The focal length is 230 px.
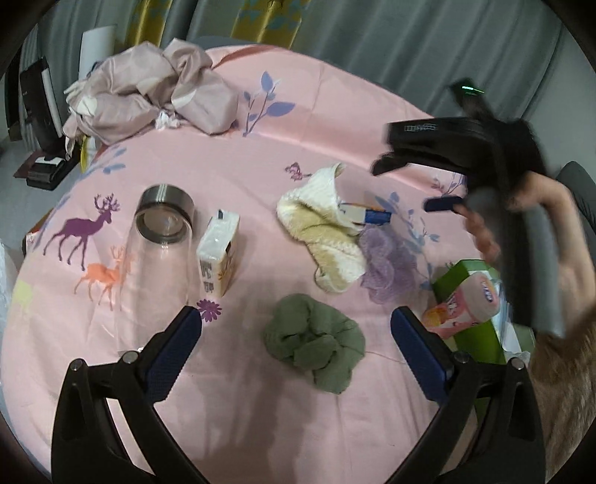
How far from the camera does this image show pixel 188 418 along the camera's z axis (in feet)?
0.42

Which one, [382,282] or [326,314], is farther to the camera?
[382,282]

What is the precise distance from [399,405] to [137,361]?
255 mm

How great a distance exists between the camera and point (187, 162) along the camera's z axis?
12.29 inches

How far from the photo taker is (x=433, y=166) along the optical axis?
16.7cm

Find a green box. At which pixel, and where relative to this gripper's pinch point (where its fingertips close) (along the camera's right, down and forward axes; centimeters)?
(481, 335), offset (25.8, 9.5, 9.5)

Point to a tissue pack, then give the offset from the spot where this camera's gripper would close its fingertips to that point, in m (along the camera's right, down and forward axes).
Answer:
(220, 253), offset (-0.059, -0.027, 0.035)

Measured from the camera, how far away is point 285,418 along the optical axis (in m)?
0.16

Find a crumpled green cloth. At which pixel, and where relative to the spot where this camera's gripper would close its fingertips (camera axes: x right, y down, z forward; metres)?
[315, 340], offset (0.015, 0.052, 0.060)

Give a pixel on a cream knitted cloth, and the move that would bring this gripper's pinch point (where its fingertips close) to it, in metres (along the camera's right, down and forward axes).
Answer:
(328, 227), offset (0.036, -0.054, 0.143)

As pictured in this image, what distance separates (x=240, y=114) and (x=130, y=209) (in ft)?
1.14

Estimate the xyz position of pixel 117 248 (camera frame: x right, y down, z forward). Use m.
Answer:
(-0.199, 0.005, 0.193)

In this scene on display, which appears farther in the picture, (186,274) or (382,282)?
(382,282)

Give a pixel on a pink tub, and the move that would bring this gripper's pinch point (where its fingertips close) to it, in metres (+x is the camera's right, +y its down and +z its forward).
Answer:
(481, 298), offset (0.208, 0.027, 0.062)

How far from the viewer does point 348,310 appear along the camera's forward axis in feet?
0.83

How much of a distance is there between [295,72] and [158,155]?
348 mm

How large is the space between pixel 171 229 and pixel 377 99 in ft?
1.78

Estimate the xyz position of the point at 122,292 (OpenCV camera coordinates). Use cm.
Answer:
(-17.3, 4.8, 17.2)

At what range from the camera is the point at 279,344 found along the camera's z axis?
0.608 ft

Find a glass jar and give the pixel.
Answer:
(164, 238)

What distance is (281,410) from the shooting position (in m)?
0.16

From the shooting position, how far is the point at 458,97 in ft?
0.43

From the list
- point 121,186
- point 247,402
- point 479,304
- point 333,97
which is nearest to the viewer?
point 247,402
